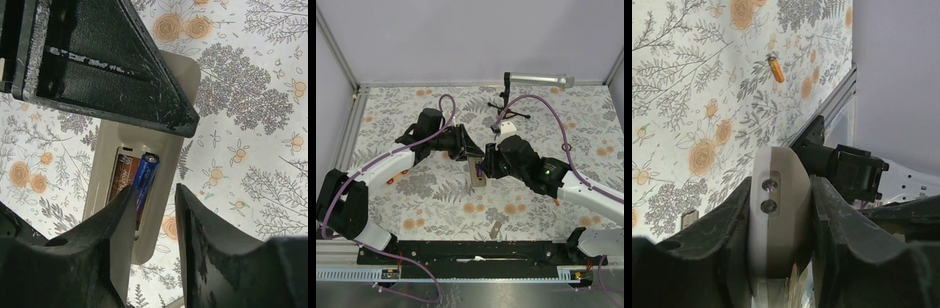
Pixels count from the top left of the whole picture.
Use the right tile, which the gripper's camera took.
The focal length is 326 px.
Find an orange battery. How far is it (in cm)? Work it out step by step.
Position in the image: (775, 70)
Edge pixels: (770, 55), (781, 82)
Apparent size = √((781 - 770)² + (82 - 55)²) = 29 px
Actual size ≈ 4.2 cm
Depth = focal length × actual size / apparent size = 326 × 4.2 / 29 = 47.2 cm
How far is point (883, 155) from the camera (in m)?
0.897
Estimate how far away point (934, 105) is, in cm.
74.4
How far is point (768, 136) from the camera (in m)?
0.480
